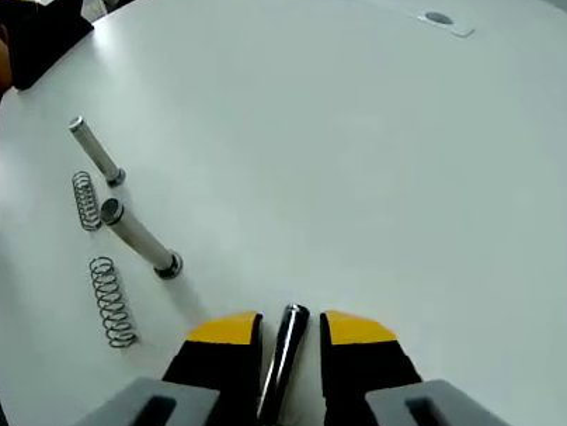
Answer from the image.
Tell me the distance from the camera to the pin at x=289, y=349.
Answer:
4.5 inches.
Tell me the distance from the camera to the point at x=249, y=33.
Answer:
11.6 inches.
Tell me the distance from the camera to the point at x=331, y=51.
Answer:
9.8 inches.
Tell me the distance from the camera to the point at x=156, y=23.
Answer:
15.0 inches.
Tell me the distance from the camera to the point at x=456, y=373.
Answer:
4.1 inches.
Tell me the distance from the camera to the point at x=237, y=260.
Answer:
5.9 inches.
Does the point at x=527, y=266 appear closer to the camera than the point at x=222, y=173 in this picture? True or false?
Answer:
true
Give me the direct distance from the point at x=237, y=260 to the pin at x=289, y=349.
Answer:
Around 2.1 inches, point to point.
